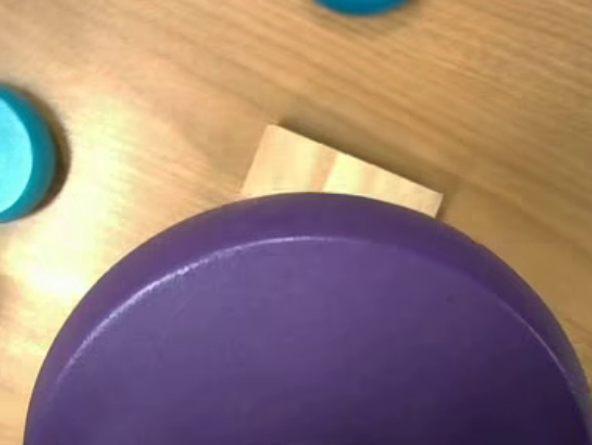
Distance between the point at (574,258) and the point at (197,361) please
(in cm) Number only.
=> 26.4
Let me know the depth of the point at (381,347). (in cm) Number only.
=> 6.8
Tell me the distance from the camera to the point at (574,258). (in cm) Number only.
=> 28.9
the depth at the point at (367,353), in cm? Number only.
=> 6.9
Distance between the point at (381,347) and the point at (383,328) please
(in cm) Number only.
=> 0.2
